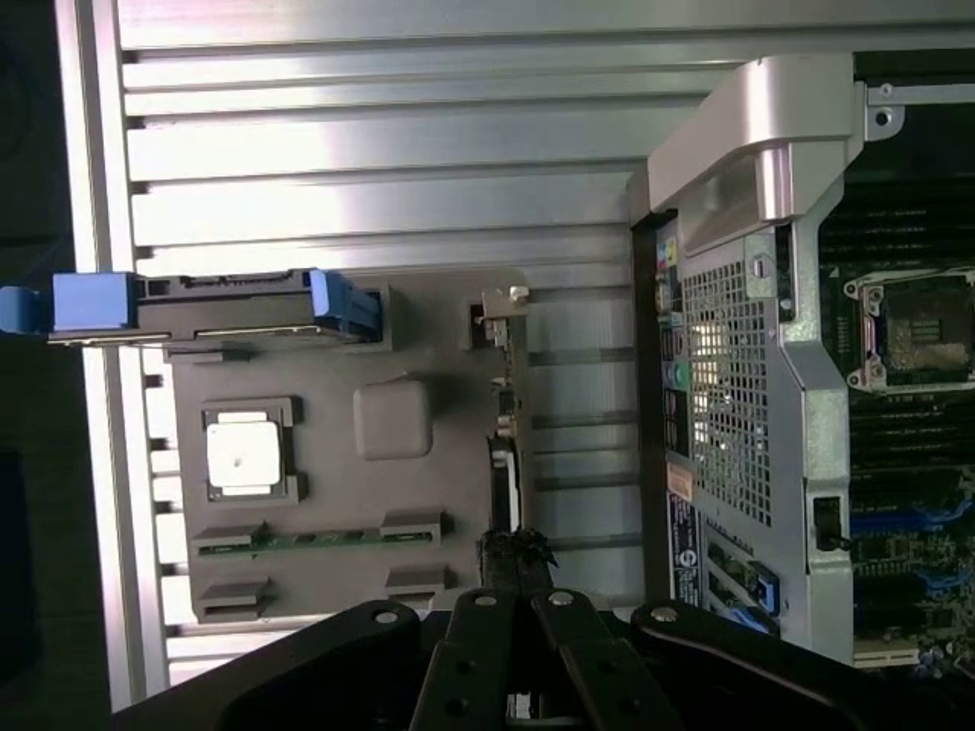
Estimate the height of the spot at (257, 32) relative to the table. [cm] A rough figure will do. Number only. 0
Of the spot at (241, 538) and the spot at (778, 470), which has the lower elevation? spot at (241, 538)
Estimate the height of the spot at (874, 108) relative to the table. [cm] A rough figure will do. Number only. 17
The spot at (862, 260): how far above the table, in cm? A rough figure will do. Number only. 2
